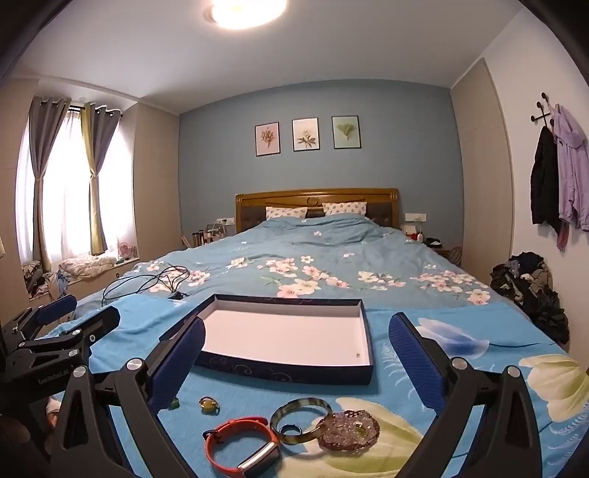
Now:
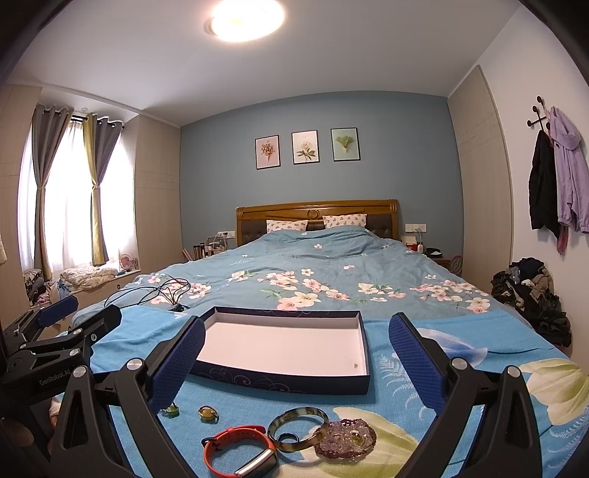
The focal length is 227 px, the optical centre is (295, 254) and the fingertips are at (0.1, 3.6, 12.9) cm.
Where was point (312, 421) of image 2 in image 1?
[315, 412]
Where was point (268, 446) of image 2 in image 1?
[270, 439]
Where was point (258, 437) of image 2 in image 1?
[261, 429]
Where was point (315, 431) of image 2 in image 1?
[318, 423]
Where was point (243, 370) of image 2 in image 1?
[244, 360]
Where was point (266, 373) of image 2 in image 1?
[267, 362]
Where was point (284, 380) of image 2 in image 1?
[286, 369]
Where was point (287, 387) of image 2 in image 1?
[289, 376]
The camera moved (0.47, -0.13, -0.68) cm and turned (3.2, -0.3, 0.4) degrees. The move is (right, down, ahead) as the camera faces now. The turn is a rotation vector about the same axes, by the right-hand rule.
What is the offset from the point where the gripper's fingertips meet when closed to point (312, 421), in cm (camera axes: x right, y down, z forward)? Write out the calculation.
Same point in image 1: (315, 412)
Lens distortion: too large to triangulate
Depth ≈ 19.2 cm
Right of the camera ≈ 1.8 cm
Down from the camera ≈ 17.7 cm
From the fingertips = (right, down, depth) - fingertips = (1.8, 17.7, 19.2) - (0.1, 3.6, 12.9) = (1.7, 14.1, 6.3) cm
Would the fingertips close on that exact spot? no
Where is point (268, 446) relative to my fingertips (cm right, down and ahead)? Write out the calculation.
Same point in image 1: (270, 439)
Lens distortion: too large to triangulate
Depth ≈ 14.6 cm
Right of the camera ≈ -2.5 cm
Down from the camera ≈ 17.1 cm
From the fingertips = (right, down, depth) - fingertips = (-2.5, 17.1, 14.6) - (0.1, 3.6, 12.9) = (-2.6, 13.5, 1.7) cm
Would the fingertips close on that exact spot? no
